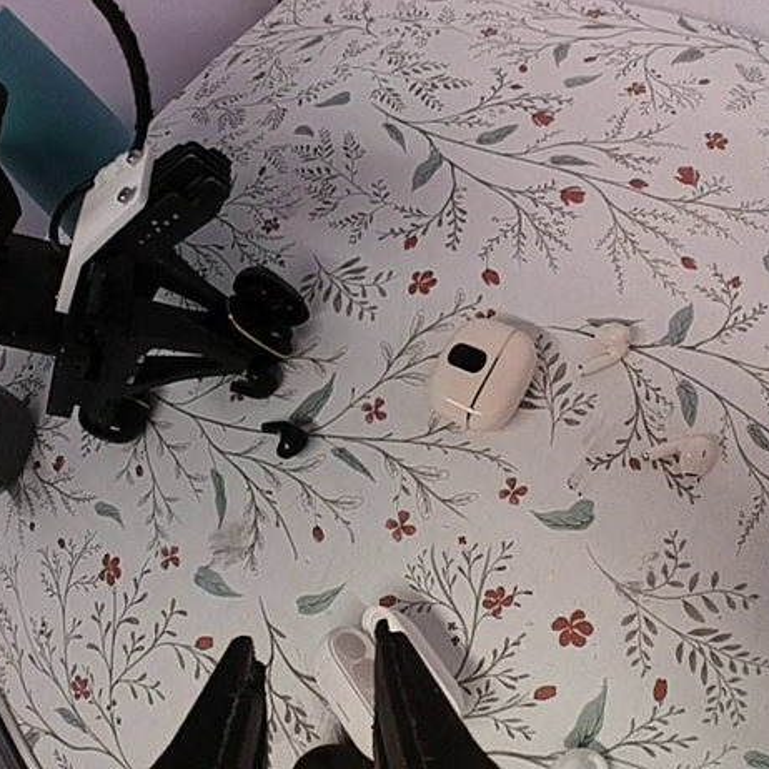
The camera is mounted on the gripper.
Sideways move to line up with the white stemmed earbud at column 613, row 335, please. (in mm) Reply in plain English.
Roughly 142 millimeters to the right for the white stemmed earbud at column 613, row 335.
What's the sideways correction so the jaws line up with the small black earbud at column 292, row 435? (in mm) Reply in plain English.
Roughly 10 millimeters to the left for the small black earbud at column 292, row 435.
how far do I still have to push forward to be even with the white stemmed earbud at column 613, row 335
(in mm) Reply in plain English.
About 161 millimeters.
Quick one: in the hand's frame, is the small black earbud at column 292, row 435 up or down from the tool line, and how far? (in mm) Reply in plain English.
In the end effector's frame, the vertical correction needed to align with the small black earbud at column 292, row 435 is 68 millimeters down.
